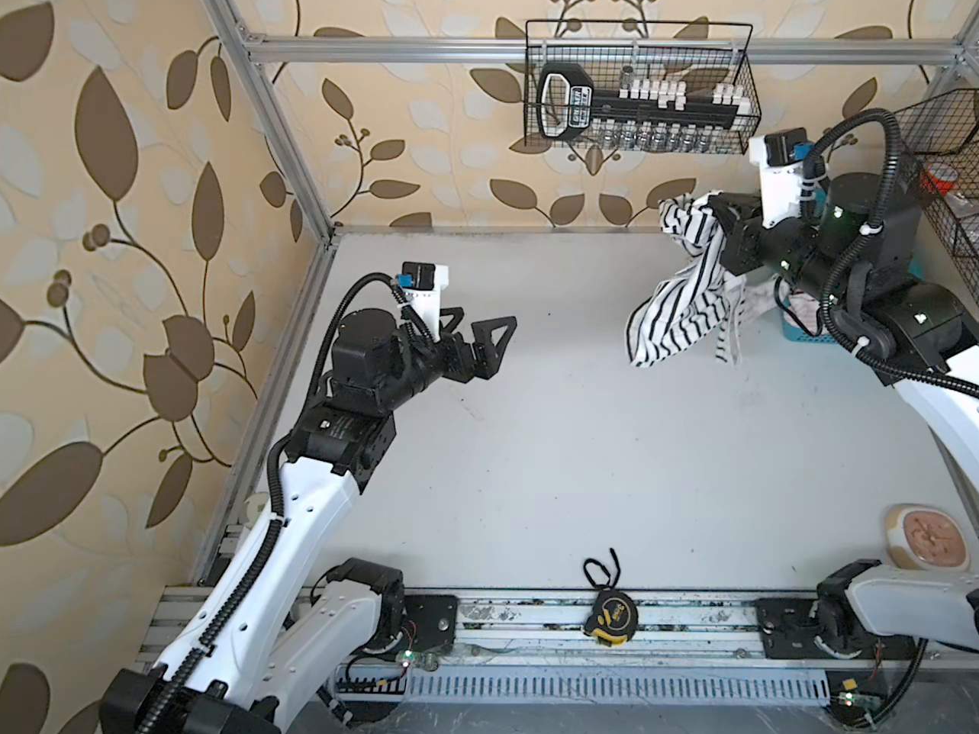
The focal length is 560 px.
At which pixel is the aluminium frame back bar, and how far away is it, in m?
(245, 51), 0.927 m
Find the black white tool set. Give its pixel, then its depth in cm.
(639, 113), 85.0 cm
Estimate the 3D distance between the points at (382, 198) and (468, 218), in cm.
18.8
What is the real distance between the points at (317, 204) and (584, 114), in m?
0.65
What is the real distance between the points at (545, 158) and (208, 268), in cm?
62.0
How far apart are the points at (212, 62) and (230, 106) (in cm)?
7.4
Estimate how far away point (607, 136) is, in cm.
89.0
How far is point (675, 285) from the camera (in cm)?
70.7
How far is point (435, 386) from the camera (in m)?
0.66
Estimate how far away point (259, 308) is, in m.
1.01
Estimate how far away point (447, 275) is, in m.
0.66
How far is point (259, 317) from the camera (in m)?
1.02
